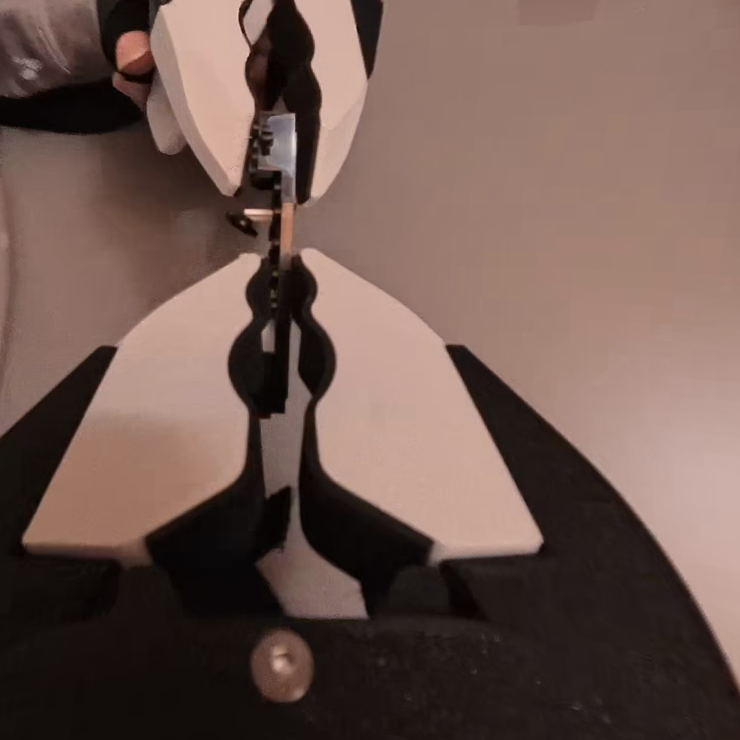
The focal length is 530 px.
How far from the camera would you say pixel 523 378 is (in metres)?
0.252

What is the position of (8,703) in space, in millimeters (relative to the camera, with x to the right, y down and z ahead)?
(-32, 29, 47)

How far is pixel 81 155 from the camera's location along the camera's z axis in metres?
0.290

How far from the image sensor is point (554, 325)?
10.08 inches

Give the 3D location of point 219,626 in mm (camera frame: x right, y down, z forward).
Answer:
(-16, 25, 55)

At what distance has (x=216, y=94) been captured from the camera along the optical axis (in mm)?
129

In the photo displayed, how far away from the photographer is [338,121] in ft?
0.491

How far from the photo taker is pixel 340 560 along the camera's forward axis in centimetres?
8.0

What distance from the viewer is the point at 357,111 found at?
0.530 ft

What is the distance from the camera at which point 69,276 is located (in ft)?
0.894

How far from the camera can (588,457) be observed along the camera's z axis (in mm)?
244

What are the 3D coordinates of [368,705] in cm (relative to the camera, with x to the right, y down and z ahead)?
(-0.1, 2.9, 5.2)
